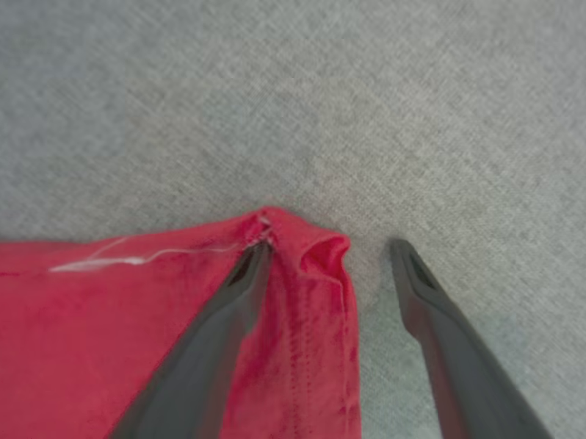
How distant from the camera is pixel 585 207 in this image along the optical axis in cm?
9.8

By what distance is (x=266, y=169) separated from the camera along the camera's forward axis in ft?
0.311

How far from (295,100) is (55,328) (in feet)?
0.349

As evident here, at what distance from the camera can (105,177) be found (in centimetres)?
9.6

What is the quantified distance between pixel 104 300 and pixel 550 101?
0.535 ft

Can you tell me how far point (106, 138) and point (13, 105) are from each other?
0.100 feet

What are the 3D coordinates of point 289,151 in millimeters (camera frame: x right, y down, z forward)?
(-1, -21, 94)

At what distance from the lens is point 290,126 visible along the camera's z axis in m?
0.093

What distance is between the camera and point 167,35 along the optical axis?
0.090 metres

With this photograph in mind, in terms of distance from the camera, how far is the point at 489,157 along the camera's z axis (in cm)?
9.5

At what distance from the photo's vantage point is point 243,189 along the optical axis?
9.6 cm

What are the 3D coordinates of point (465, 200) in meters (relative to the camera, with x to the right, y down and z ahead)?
(0.058, -0.006, 0.096)

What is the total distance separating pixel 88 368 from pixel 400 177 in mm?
122

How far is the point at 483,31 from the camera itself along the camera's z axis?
9.1 cm

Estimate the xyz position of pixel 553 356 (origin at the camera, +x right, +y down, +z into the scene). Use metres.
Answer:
(0.101, 0.054, 0.105)

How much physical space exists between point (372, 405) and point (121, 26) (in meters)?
0.149

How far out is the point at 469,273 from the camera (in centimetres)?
10.0

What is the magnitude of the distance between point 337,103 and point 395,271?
5.5 centimetres
